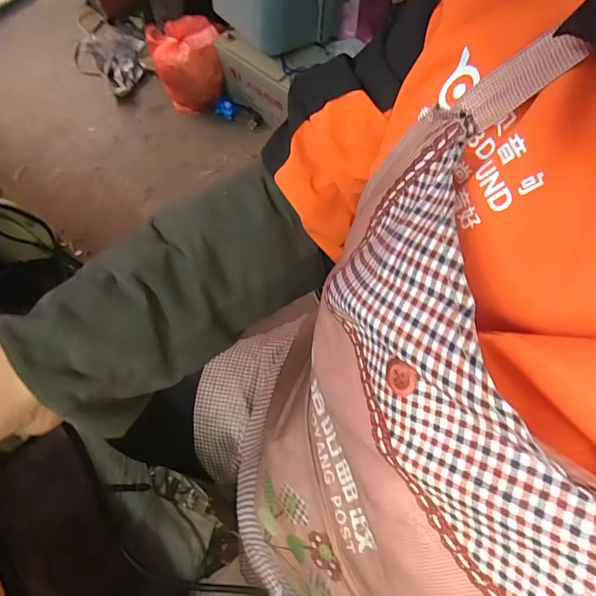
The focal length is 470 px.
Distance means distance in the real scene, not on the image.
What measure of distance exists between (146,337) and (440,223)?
0.665 feet

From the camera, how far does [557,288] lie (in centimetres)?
15.9

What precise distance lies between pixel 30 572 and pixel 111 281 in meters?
0.746

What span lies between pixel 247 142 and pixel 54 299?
1.327 metres

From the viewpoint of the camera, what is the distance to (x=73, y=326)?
27.8 centimetres

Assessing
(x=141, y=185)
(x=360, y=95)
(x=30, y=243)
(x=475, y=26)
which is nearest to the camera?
(x=475, y=26)

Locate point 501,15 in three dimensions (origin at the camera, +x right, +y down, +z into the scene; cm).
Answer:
(8.2, -11.4, 18.8)

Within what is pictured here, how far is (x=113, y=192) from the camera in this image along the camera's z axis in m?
1.405

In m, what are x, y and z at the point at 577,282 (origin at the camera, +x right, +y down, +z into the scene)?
(0.093, -0.005, 0.154)

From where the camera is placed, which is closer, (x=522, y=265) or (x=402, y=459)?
(x=522, y=265)

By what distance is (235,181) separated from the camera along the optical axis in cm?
33.6

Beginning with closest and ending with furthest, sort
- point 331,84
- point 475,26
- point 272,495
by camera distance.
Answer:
point 475,26, point 331,84, point 272,495

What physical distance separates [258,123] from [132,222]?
0.529 metres

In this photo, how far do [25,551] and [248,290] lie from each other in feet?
2.492

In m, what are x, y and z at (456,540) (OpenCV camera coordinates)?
(0.065, 0.100, 0.191)

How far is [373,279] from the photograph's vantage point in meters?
0.202

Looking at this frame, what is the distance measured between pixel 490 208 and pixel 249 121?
59.98 inches

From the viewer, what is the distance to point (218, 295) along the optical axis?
32.7 centimetres

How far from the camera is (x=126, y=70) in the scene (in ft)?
5.554

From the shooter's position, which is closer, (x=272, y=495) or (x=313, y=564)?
(x=313, y=564)

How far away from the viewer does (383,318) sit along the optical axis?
186 mm

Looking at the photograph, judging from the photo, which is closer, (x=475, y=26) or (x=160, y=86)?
(x=475, y=26)

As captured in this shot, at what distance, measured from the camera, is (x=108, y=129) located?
61.90 inches
